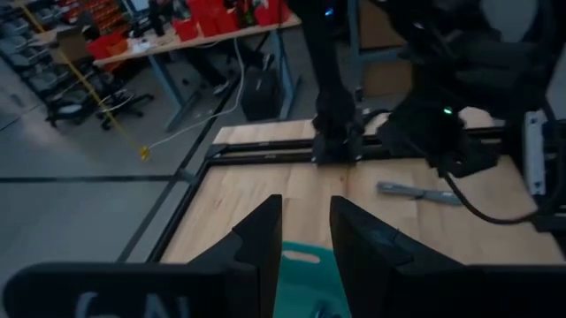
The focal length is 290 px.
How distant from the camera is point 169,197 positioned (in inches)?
83.58

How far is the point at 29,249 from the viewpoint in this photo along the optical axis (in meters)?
2.07

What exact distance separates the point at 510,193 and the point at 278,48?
216.1 cm

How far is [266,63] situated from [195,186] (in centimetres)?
261.8

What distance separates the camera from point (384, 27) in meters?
2.06

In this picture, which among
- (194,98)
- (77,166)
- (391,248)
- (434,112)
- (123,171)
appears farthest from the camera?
(194,98)

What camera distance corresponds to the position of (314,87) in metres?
2.77

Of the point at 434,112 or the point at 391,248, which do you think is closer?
the point at 391,248

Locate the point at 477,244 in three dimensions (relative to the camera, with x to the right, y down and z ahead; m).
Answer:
(0.328, 0.141, 0.484)

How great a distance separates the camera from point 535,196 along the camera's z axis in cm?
52.2

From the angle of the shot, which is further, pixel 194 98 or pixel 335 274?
pixel 194 98

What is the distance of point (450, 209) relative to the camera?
0.54 meters

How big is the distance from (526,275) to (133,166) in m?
2.89

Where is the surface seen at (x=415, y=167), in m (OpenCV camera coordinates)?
(0.292, 0.013, 0.641)

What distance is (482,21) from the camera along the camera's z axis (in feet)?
1.02

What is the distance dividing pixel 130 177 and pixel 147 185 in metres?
0.27

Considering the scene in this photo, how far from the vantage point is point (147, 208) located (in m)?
2.09
